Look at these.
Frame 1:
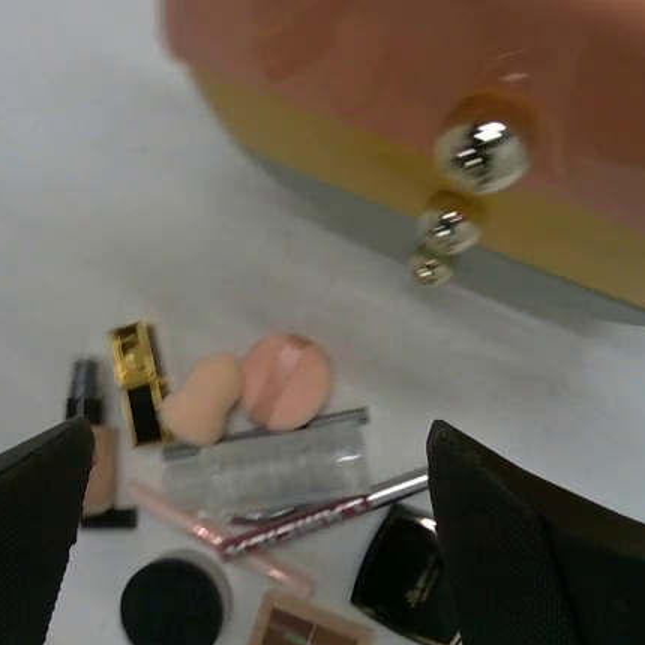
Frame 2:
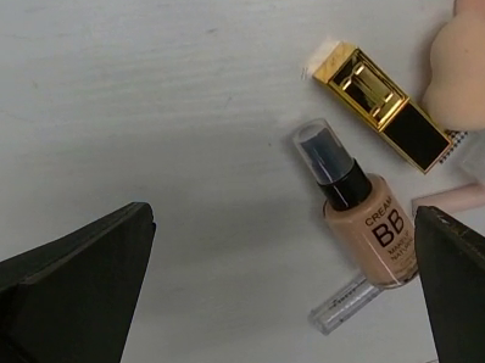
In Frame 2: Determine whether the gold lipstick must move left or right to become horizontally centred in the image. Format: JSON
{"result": "left"}
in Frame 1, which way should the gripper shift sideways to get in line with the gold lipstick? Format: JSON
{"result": "left"}
